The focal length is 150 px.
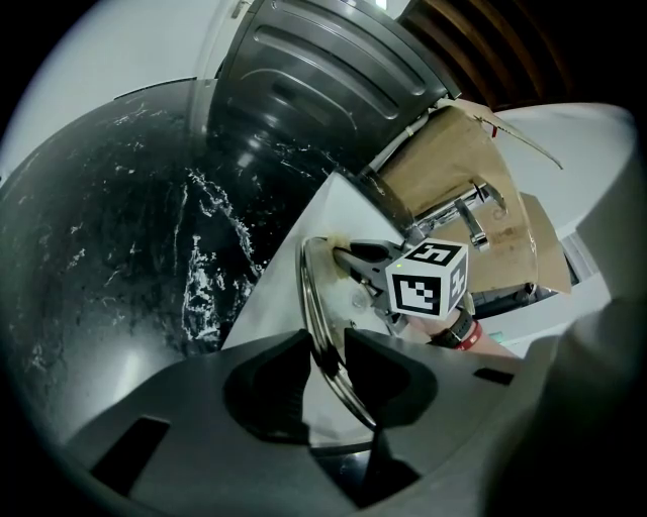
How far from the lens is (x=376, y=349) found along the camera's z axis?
2.70 inches

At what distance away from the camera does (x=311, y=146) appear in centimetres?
18.1

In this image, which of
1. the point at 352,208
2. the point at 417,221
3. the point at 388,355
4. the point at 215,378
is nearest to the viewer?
the point at 215,378

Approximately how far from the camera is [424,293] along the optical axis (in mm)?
138

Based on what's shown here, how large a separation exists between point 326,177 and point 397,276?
0.138 metres

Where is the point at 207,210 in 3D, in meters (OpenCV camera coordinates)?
(-0.070, -0.028, 0.077)

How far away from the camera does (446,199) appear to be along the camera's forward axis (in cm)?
26.0

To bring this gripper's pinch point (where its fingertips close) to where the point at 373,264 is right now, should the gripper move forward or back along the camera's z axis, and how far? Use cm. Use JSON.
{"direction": "forward", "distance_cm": 11.0}

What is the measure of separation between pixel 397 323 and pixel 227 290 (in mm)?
208

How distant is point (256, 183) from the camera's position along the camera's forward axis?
0.346ft

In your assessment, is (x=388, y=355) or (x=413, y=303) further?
(x=413, y=303)

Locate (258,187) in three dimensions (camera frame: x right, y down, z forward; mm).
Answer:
(-50, -53, 105)

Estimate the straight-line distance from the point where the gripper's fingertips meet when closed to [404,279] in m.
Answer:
0.090

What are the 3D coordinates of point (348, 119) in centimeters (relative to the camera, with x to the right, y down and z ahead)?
(6.2, -35.8, 31.4)

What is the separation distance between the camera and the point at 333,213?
0.915 ft

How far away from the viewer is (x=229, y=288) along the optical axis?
70 millimetres

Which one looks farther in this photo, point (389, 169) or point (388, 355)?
point (389, 169)

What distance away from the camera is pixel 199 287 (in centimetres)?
6.2

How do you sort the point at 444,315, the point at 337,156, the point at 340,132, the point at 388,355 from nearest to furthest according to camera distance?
1. the point at 388,355
2. the point at 444,315
3. the point at 337,156
4. the point at 340,132

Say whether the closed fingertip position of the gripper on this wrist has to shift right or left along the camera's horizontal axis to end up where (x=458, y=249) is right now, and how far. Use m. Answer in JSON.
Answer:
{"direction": "right", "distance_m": 0.139}

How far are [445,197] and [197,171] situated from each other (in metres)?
0.400

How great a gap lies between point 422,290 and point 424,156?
1.094 feet

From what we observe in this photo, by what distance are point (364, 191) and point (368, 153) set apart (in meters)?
0.256

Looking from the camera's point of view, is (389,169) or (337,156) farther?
(389,169)

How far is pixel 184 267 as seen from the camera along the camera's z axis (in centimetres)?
6.0

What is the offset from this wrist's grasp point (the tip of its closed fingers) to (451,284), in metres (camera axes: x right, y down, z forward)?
(0.115, -0.027, 0.012)

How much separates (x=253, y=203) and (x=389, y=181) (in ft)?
1.314
